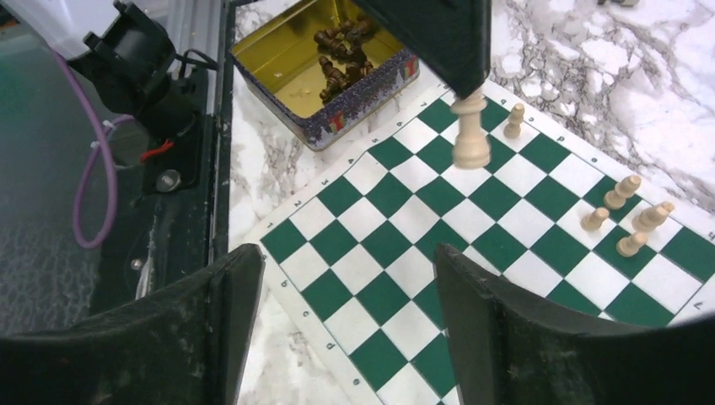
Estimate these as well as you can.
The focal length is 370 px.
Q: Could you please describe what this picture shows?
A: A pale chess piece is held in a dark gripper above a green and white board, with a few other pale pieces standing on the board and an open tin of dark pieces nearby.
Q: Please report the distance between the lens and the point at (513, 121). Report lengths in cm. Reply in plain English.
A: The point at (513, 121) sits about 36.4 centimeters away.
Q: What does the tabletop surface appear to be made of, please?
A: Marble or a marble-look material.
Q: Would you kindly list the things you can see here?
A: I can see a chessboard, several pale chess pieces, an open tin with dark pieces in it, a purple cable, dark gripper parts and a marbled tabletop.
